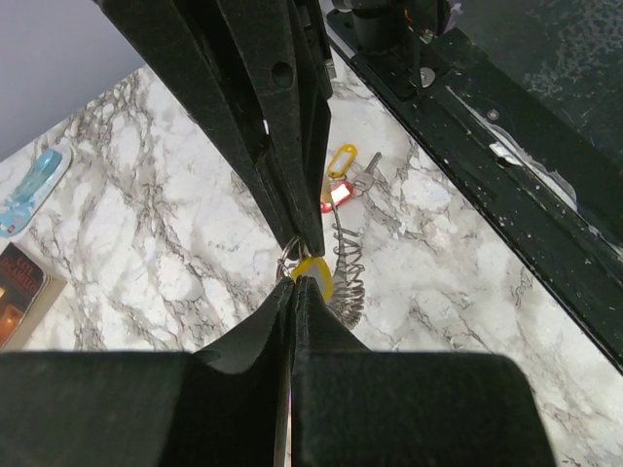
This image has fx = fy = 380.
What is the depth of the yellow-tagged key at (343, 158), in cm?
48.0
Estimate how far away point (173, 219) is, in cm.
49.7
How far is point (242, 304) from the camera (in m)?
0.428
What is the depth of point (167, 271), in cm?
47.0
